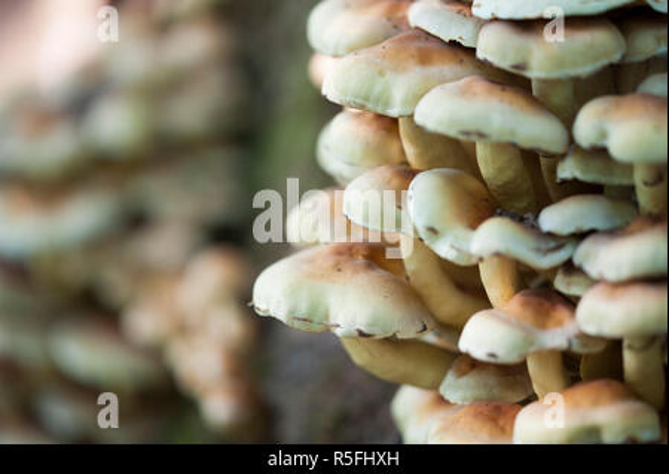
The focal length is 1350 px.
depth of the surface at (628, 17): 32.6 cm
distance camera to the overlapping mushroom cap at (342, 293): 35.1 cm
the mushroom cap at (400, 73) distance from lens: 34.0 cm
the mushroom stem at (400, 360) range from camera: 38.0 cm
